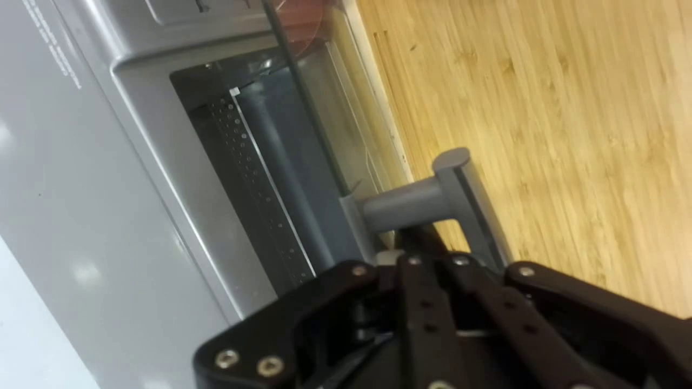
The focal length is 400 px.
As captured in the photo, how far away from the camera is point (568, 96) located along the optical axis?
1.052 feet

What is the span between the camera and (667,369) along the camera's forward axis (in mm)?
88

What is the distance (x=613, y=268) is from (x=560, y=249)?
0.147ft

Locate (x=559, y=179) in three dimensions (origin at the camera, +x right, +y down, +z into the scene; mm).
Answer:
(186, -15, 347)

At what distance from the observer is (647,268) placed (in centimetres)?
34.1

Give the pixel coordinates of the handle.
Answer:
(458, 195)

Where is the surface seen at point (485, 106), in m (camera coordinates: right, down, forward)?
(0.123, -0.080, 0.350)

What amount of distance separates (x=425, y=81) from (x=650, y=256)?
24.4 centimetres

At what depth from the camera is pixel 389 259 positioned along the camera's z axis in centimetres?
15.2

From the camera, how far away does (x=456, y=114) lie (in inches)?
14.32

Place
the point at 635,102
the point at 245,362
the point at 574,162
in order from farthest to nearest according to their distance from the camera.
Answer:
1. the point at 574,162
2. the point at 635,102
3. the point at 245,362

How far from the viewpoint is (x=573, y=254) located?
0.36m

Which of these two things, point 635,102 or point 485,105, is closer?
point 635,102

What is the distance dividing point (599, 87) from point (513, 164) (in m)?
0.09

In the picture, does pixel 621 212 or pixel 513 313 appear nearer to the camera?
pixel 513 313

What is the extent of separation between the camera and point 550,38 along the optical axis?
0.31m

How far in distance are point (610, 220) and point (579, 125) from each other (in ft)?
0.29

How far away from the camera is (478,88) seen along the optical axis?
0.35m
